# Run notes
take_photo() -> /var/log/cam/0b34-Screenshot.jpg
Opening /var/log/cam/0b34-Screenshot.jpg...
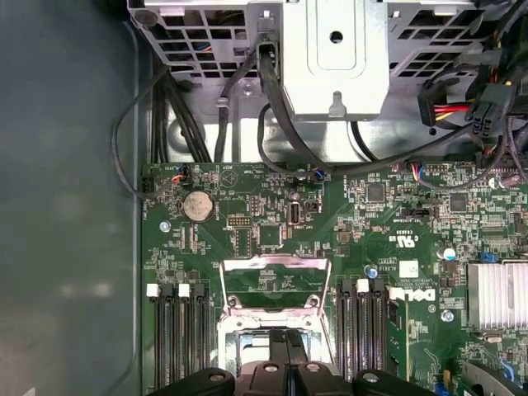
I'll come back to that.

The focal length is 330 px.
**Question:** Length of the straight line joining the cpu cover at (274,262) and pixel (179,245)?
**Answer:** Roughly 0.067 m.

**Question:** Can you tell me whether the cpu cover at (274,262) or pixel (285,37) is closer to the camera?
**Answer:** Pixel (285,37).

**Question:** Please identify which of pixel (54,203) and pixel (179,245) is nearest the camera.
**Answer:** Pixel (54,203).

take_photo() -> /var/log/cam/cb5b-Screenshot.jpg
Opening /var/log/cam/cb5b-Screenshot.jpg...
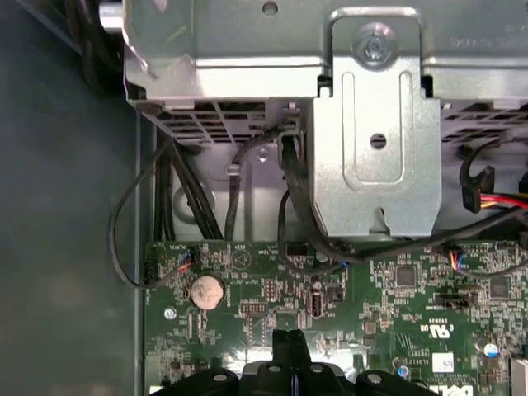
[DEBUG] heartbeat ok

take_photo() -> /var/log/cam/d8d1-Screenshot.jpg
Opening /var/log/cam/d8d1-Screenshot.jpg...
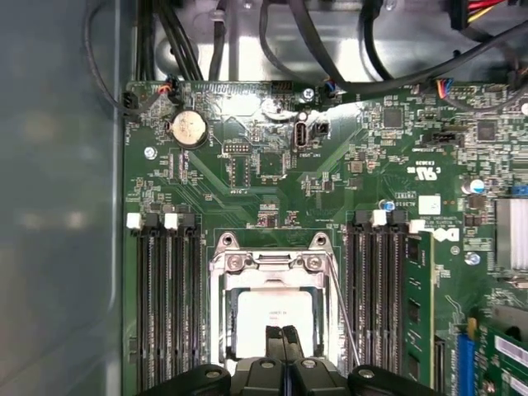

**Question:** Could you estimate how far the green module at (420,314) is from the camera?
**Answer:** Roughly 0.172 m.

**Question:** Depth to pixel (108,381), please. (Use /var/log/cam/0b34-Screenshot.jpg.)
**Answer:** Roughly 0.181 m.

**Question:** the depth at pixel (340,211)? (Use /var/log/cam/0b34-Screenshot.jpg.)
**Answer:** Roughly 0.227 m.

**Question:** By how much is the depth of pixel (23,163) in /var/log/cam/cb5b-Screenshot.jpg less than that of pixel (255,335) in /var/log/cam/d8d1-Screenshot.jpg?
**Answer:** 0.079 m.

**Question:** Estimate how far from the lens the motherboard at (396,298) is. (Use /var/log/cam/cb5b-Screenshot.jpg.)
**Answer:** Roughly 0.201 m.

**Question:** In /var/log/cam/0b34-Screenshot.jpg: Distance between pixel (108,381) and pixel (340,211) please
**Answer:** Roughly 0.175 m.

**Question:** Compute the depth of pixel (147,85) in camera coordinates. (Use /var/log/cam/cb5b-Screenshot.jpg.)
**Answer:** Roughly 0.126 m.

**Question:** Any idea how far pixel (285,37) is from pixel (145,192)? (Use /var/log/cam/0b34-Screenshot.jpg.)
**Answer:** Roughly 0.134 m.

